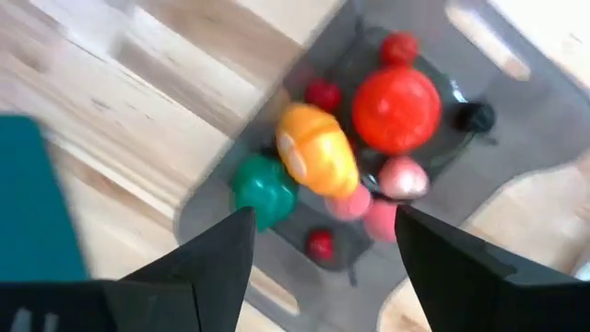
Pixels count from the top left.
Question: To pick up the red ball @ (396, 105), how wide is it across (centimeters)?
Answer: The red ball @ (396, 105): about 5 cm.

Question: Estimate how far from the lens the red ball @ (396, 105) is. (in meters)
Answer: Looks like 0.18 m.

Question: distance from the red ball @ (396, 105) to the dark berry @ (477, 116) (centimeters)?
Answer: About 7 cm, straight-line.

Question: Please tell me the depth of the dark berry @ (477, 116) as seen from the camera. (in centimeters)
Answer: Its depth is about 20 cm.

